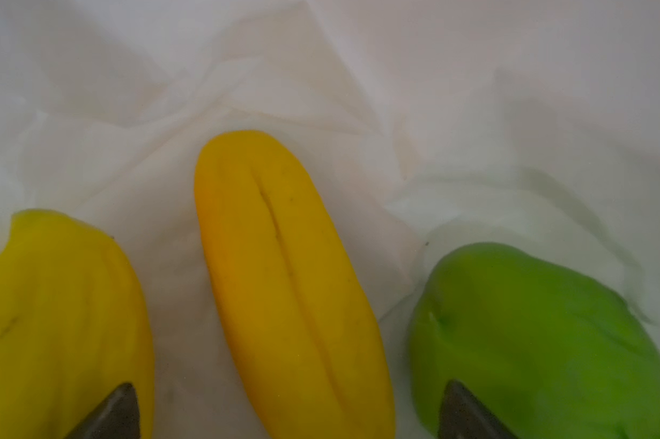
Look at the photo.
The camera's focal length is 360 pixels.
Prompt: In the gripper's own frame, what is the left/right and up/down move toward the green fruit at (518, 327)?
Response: Right by 0.069 m, then up by 0.007 m.

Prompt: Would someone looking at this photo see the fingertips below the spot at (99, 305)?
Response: Yes.

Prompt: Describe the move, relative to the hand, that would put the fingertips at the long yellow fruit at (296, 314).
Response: Right by 0.004 m, then up by 0.006 m, then forward by 0.023 m.

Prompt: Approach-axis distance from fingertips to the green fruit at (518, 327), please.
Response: 0.016 m.

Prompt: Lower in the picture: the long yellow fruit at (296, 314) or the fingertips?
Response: The fingertips.

